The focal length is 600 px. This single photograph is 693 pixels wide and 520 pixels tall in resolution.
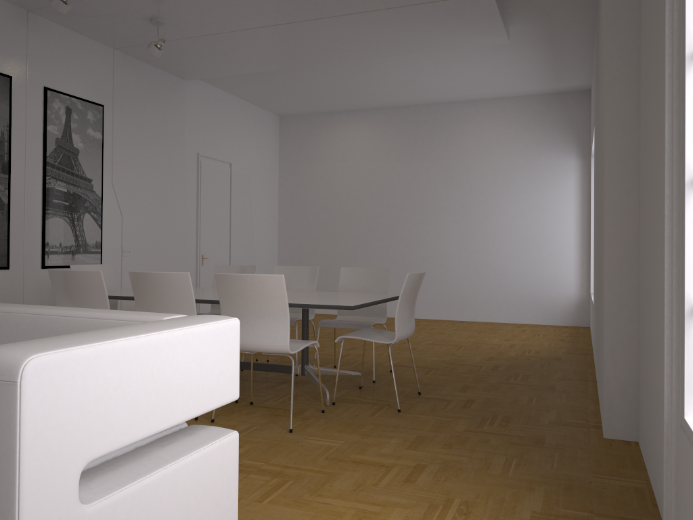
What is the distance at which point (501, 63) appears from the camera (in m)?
7.70

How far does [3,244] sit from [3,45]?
5.93 ft

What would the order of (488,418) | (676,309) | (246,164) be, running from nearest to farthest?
1. (676,309)
2. (488,418)
3. (246,164)

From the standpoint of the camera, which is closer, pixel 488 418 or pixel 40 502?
pixel 40 502

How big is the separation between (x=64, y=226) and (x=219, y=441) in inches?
198

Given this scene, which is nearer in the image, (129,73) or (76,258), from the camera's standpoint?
(76,258)

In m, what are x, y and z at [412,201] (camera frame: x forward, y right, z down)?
(9.84, 1.08, -0.75)

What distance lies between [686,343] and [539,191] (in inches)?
296

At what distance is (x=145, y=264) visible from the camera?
23.8 ft

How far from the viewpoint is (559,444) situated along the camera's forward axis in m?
3.34

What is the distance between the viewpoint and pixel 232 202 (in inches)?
368

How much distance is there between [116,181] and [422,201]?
4873 mm

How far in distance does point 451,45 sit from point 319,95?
3.18 meters

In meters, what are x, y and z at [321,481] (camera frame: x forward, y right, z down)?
(2.77, -0.11, 1.08)

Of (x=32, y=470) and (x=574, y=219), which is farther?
(x=574, y=219)

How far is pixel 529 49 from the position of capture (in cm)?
713

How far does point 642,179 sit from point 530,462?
1.61 meters

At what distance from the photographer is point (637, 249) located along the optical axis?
3414 millimetres

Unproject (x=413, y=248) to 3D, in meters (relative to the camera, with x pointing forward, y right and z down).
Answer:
(9.83, 1.09, 0.02)

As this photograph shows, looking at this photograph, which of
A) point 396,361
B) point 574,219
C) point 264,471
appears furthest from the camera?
point 574,219

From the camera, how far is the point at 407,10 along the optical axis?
5596mm

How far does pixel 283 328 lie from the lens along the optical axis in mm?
3577

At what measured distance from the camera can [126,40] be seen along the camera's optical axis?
6472mm
